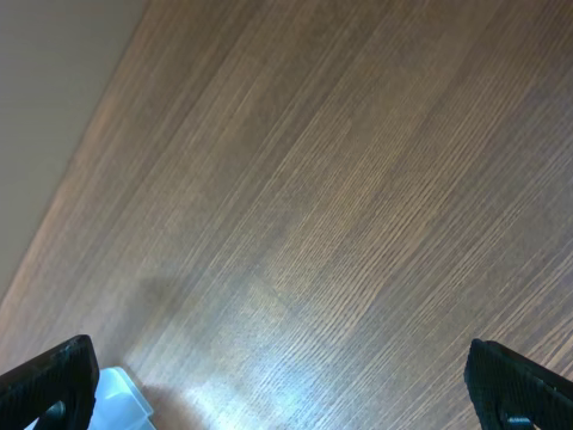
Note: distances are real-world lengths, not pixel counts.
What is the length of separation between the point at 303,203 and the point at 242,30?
0.617 ft

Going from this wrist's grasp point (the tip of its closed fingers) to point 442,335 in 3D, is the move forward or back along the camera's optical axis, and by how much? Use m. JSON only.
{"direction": "forward", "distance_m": 0.205}

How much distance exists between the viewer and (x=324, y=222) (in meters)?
0.34

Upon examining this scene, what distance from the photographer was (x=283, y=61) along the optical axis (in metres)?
0.37

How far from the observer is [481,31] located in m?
0.30

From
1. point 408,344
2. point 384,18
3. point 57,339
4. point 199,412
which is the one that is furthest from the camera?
point 57,339

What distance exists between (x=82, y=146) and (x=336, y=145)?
12.57 inches

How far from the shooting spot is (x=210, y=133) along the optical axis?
39.7cm

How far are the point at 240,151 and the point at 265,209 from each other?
0.07 m

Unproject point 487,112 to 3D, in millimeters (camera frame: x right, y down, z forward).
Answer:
(155, -79, 294)

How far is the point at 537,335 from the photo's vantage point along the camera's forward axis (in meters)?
0.27

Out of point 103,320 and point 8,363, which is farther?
point 8,363

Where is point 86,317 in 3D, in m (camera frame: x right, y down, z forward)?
(-0.234, 0.120, 0.455)

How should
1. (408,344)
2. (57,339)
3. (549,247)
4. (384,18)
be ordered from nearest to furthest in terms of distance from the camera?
(549,247) < (408,344) < (384,18) < (57,339)

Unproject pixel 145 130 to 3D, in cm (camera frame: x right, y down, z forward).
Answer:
(-15.7, -9.4, 43.2)

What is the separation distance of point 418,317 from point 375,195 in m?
0.10

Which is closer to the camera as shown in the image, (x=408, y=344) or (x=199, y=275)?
(x=408, y=344)

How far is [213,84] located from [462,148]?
24.9cm

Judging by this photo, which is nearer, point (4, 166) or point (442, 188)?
point (442, 188)

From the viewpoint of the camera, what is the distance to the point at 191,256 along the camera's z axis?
1.307ft

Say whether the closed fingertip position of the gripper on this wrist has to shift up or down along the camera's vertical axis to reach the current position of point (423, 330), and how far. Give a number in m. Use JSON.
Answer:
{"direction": "down", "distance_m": 0.057}

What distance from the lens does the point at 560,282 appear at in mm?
270

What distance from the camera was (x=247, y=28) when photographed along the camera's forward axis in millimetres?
385

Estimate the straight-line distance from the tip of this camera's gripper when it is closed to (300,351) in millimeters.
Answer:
266

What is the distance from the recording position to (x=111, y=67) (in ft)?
1.48

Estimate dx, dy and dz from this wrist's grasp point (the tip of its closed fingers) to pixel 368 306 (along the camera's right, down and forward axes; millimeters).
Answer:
(68, 42, 229)

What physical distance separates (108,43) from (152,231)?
21.8cm
